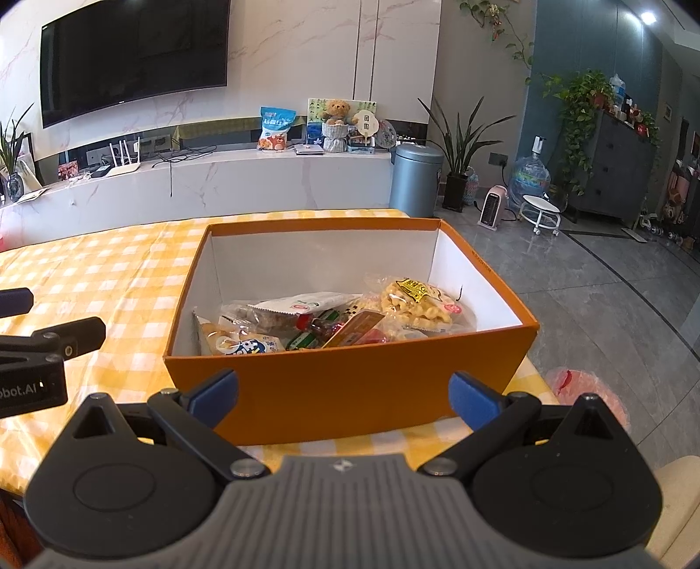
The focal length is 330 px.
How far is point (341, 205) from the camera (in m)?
1.699
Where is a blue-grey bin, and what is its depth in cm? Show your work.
Location: (416, 180)
Endpoints: (392, 177), (438, 184)
Span in the image = sqrt((438 - 392)^2 + (184 - 177)^2) = 47 px
Real span: about 22.8 cm
Depth = focal length * real span / span in the image = 330 * 22.8 / 47 = 160.1 cm
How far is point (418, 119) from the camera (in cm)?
172.0
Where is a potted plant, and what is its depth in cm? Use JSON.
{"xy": [460, 162], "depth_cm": 174.3}
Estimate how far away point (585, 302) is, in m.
1.205
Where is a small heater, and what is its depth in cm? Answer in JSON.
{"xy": [493, 211], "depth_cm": 164.2}
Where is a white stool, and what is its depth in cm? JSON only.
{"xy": [543, 212], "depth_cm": 171.8}
